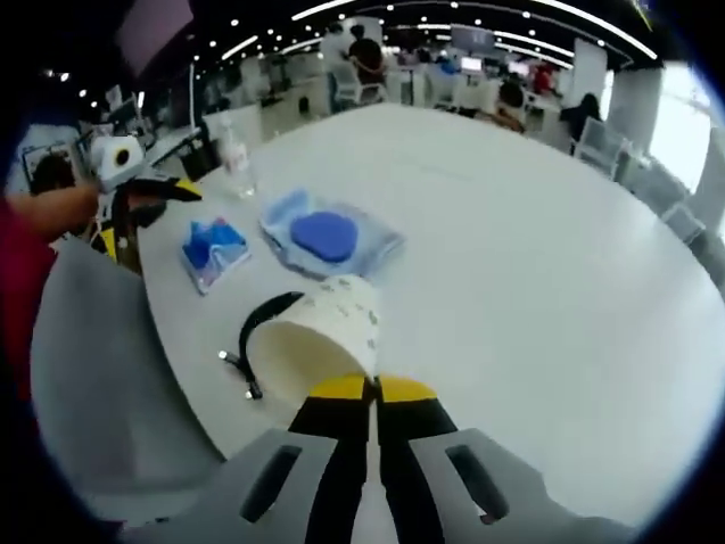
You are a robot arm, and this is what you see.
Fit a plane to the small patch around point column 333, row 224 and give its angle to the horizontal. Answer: About 4 degrees.
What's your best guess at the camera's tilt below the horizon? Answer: About 50 degrees.
